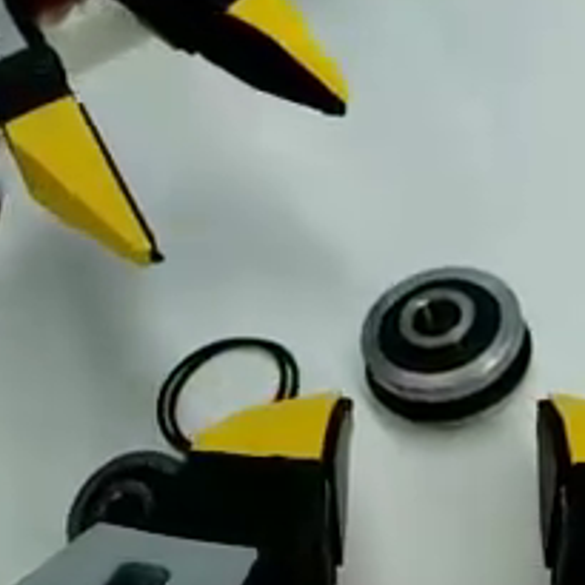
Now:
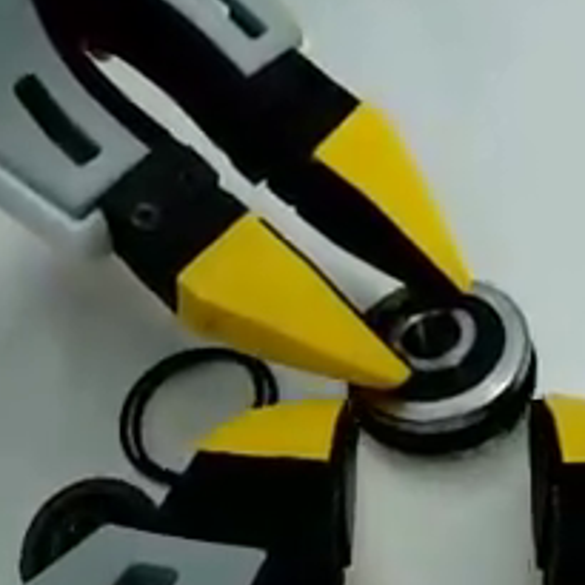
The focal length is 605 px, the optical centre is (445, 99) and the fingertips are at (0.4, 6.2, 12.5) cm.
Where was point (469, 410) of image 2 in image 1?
[468, 381]
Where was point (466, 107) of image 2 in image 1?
[475, 112]
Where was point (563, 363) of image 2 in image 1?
[569, 362]
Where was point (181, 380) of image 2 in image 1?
[213, 368]
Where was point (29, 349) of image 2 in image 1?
[73, 339]
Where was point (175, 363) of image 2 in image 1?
[208, 352]
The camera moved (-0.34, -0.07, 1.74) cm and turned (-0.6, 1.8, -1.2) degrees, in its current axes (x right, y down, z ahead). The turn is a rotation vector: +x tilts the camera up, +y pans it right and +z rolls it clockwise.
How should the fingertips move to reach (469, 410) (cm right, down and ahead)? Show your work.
Match in image 1: (468, 381)
Lens distortion: too large to triangulate
Depth by eye ~ 10.8 cm
Right of the camera ~ 0.5 cm
Down from the camera ~ 6.1 cm
From the fingertips = (right, down, depth) - fingertips = (0.5, 6.1, 10.8) - (0.4, 6.2, 12.5) = (0.1, -0.1, -1.7) cm
If I closed now, would that point be between the fingertips? yes
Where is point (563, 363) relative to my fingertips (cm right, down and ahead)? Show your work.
Match in image 1: (569, 362)
Lens distortion: too large to triangulate
Depth by eye ~ 13.2 cm
Right of the camera ~ 2.8 cm
Down from the camera ~ 6.3 cm
From the fingertips = (right, down, depth) - fingertips = (2.8, 6.3, 13.2) - (0.4, 6.2, 12.5) = (2.4, 0.1, 0.7) cm
If I closed now, would that point be between the fingertips? maybe
